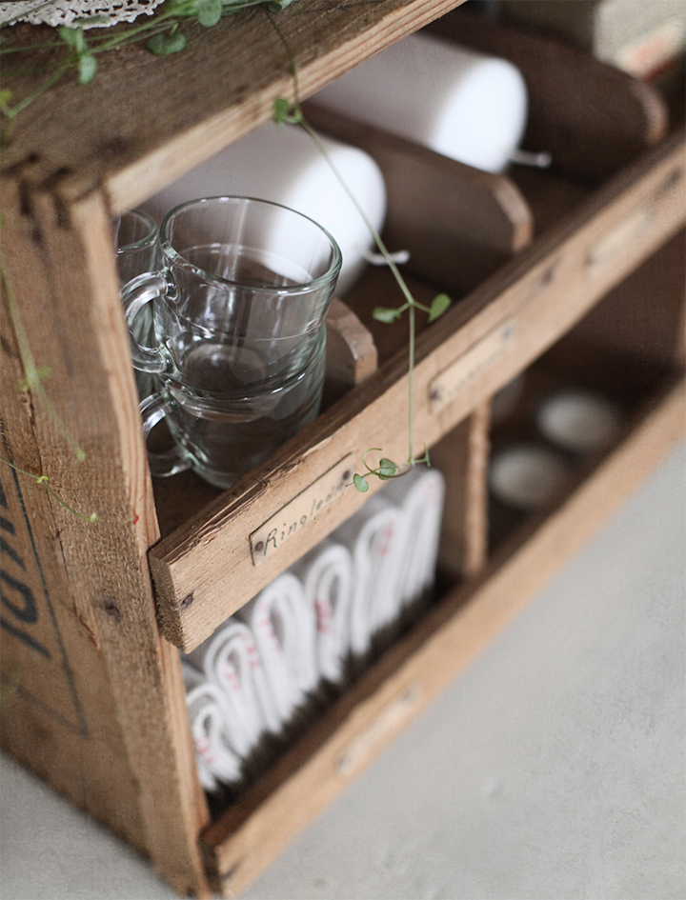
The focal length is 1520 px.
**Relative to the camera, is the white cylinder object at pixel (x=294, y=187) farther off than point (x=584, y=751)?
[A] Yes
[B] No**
B

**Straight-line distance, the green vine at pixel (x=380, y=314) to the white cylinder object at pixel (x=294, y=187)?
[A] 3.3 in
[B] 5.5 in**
A

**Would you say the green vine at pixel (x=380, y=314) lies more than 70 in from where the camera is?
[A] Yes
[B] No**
B

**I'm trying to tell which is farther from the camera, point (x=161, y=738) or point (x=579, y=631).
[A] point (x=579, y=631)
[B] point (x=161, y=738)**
A

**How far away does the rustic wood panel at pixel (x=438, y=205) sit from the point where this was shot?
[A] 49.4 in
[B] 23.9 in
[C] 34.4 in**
C

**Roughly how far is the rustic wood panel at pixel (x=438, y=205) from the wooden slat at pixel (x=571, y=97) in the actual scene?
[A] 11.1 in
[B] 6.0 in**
B

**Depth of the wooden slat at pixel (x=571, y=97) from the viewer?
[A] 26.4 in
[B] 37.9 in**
B

